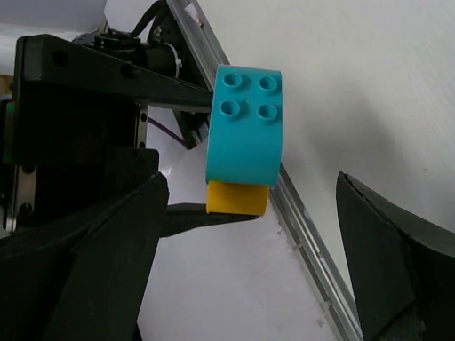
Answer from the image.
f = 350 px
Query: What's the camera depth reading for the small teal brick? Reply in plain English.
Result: 15.0 cm, roughly.
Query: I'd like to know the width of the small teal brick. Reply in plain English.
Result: Close to 3.1 cm.
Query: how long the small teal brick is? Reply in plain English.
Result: Roughly 5.3 cm.
